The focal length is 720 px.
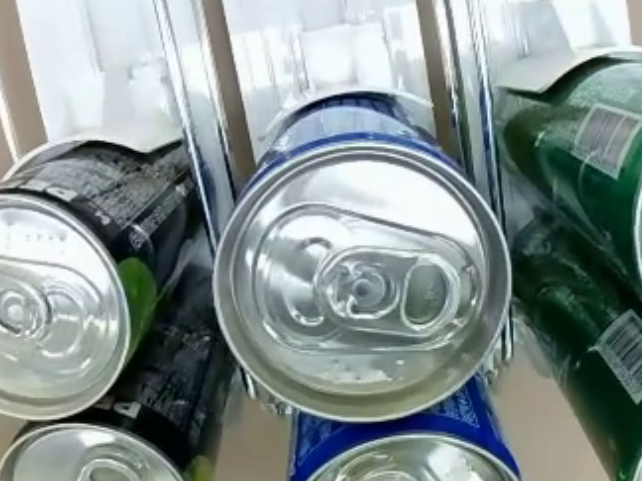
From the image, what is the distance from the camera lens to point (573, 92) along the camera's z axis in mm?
170

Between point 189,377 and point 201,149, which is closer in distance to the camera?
point 189,377

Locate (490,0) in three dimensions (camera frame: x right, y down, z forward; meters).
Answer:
(0.058, -0.083, 0.234)

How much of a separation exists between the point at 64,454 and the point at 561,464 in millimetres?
226

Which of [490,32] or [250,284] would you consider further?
[490,32]

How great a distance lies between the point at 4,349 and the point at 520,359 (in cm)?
20.4

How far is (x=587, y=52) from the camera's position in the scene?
185mm

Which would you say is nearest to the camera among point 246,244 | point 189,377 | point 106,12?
point 246,244

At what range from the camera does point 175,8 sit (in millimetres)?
236

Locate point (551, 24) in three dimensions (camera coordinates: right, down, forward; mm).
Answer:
(79, -76, 233)

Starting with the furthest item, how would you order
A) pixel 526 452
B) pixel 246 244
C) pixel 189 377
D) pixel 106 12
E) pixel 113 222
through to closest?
pixel 526 452 → pixel 106 12 → pixel 189 377 → pixel 113 222 → pixel 246 244

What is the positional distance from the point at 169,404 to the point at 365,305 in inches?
2.78

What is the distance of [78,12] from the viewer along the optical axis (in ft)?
0.774

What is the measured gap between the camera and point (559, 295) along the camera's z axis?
7.87 inches

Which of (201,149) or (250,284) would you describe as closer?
(250,284)

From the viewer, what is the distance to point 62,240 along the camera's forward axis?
14.0 centimetres

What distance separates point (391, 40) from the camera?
0.784 feet

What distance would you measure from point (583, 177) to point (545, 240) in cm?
8.6

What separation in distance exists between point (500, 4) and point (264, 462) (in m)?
0.207

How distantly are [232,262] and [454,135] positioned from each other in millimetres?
145

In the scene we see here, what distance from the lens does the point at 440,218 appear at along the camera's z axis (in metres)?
0.121

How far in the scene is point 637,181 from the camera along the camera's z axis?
0.118m

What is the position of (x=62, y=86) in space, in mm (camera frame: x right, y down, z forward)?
(-92, -57, 243)
